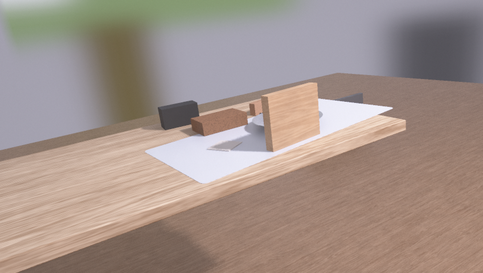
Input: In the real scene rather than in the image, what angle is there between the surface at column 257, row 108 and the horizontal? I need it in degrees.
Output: 89 deg
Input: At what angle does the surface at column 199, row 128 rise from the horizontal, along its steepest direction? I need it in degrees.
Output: 90 deg
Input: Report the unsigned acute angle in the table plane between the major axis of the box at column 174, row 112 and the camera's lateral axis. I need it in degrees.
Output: 25 deg
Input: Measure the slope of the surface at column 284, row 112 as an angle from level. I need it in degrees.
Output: 90 deg
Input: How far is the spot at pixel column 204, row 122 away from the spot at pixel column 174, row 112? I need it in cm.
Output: 16.6 centimeters
